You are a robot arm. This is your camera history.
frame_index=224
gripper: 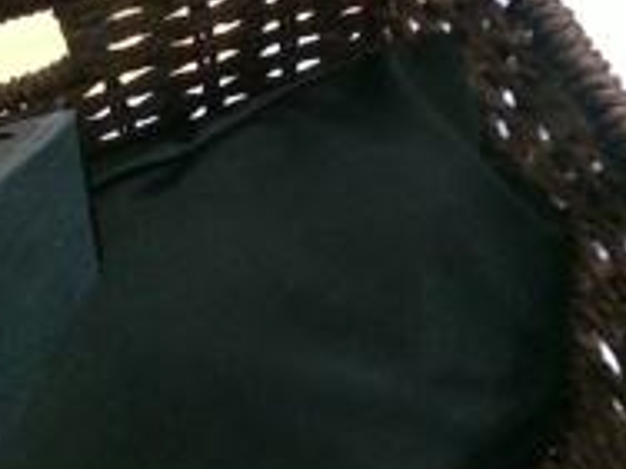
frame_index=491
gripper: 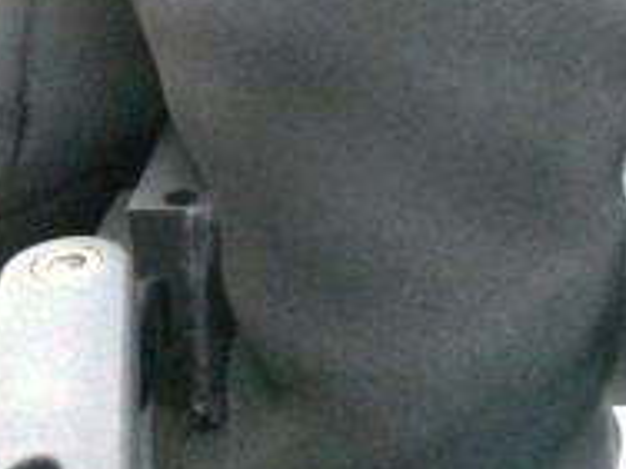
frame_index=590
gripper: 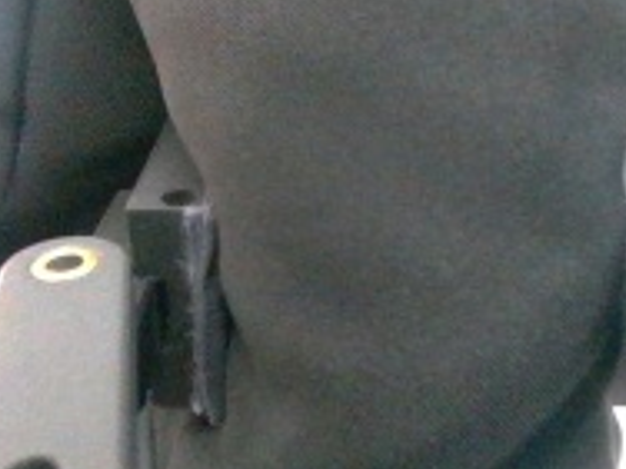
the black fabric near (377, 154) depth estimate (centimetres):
7.6
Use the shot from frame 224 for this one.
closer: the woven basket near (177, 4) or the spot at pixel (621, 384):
spot at pixel (621, 384)
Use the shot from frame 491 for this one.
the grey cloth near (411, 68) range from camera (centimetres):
7.3
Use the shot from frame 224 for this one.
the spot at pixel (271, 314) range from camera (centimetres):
14.3
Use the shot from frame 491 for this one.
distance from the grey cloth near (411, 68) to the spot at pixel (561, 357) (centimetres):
3.6
